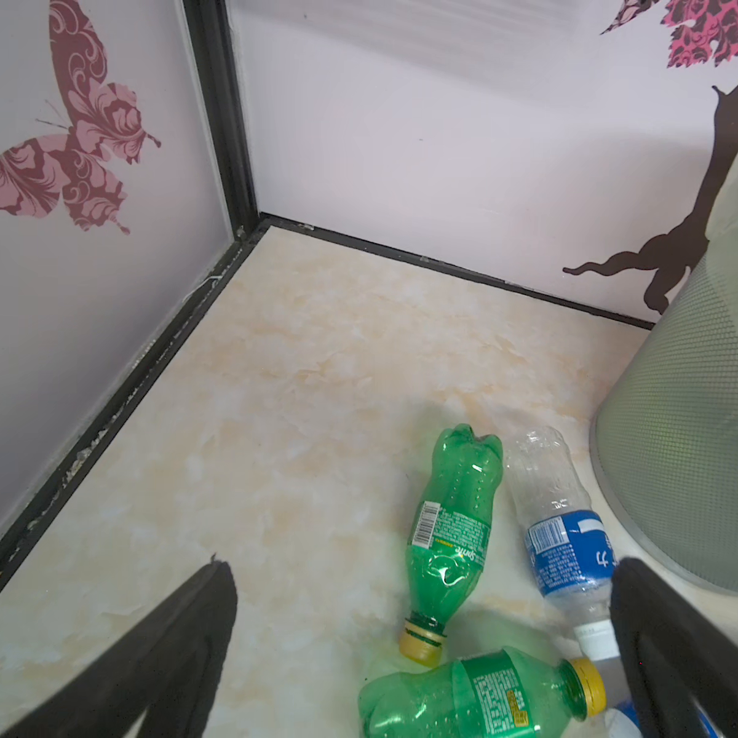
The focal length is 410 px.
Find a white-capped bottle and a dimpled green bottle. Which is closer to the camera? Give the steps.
White-capped bottle: at (566, 539), depth ≈ 31.3 cm
Dimpled green bottle: at (495, 695), depth ≈ 25.1 cm
Compare the depths: 25.1 < 31.3
Closer to the camera: dimpled green bottle
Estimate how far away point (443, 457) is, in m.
0.344
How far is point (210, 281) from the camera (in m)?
0.548
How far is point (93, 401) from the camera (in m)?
0.415
